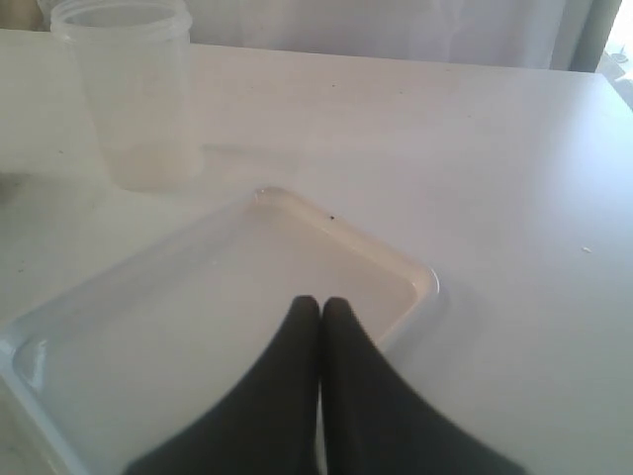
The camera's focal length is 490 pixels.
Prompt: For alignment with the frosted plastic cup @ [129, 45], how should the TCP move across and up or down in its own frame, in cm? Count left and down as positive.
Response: (11.4, -6.7)

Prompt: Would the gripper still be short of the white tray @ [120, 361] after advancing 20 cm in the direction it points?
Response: No

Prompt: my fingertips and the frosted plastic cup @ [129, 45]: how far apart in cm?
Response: 25.7

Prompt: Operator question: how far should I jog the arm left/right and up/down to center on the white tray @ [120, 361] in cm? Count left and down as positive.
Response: (10.7, 9.4)

